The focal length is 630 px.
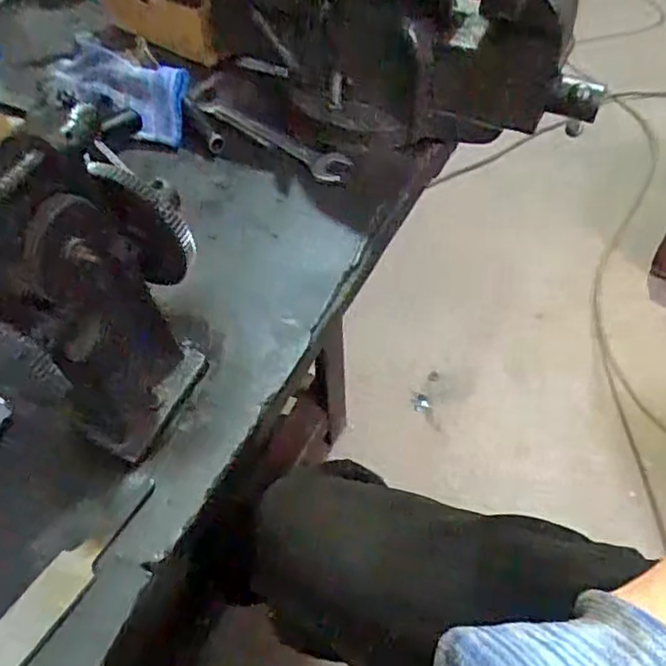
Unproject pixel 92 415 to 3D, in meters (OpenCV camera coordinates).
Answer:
(-0.143, 0.049, 0.373)

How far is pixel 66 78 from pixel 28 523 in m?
0.39

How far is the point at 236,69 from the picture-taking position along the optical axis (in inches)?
24.36

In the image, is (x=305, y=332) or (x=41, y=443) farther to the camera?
(x=305, y=332)

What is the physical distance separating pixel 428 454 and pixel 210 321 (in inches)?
25.99

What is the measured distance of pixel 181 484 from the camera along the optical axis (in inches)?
14.27

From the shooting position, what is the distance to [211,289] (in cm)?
45.5

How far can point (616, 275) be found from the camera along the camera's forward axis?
1.29 m

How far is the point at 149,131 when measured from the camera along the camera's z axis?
1.786 ft

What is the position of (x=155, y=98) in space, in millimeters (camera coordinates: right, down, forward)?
(-154, -202, 544)

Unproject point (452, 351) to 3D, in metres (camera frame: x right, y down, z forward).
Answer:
(0.221, 0.034, 1.166)

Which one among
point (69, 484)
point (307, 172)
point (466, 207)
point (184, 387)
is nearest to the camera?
point (69, 484)

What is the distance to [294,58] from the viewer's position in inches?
21.60

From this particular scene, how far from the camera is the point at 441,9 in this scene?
457 millimetres

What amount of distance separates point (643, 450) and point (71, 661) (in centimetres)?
94.6

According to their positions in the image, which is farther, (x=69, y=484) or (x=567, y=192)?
(x=567, y=192)

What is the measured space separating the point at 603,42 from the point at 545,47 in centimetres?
137.8

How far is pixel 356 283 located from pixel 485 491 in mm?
652

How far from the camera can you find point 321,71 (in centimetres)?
51.9

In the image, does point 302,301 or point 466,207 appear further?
point 466,207

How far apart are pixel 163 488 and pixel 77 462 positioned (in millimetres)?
53

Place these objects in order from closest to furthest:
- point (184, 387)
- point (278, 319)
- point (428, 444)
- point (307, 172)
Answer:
point (184, 387)
point (278, 319)
point (307, 172)
point (428, 444)

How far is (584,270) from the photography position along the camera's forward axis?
1339 millimetres
